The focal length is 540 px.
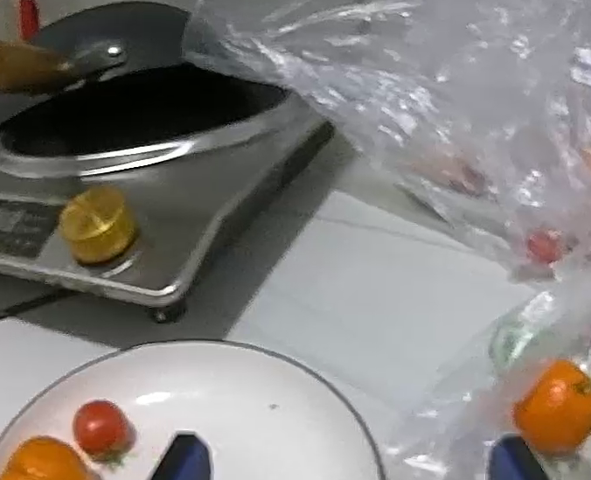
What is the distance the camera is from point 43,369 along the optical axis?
30.1 centimetres

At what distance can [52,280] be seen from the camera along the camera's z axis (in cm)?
28.0

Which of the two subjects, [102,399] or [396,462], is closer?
[396,462]

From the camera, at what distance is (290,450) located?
0.765 ft

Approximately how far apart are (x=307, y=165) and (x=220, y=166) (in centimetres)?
21.0

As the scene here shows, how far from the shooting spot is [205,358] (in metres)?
0.263

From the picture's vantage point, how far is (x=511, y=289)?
0.350 m

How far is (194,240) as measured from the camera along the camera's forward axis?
0.901 feet

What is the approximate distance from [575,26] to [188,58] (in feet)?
1.057

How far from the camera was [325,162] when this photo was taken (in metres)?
0.557

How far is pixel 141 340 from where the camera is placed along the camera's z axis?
32.1cm

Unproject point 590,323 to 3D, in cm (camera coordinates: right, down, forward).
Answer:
(16.6, 4.4, 26.7)

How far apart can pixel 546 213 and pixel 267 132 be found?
211 mm

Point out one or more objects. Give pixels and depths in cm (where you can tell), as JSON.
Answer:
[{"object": "small tomato", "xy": [101, 427], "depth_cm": 22.4}, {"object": "induction cooker", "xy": [104, 211], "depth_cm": 26.7}, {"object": "white plate", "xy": [296, 447], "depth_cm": 23.4}, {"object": "wok", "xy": [148, 114], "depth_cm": 39.9}, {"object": "crumpled clear bag", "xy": [489, 97]}]

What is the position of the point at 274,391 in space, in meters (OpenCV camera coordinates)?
(-0.011, 0.073, 0.252)

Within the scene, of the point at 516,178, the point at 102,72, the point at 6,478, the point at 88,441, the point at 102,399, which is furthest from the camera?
the point at 102,72

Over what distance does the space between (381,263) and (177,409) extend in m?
0.191

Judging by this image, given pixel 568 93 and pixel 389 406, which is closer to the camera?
pixel 389 406
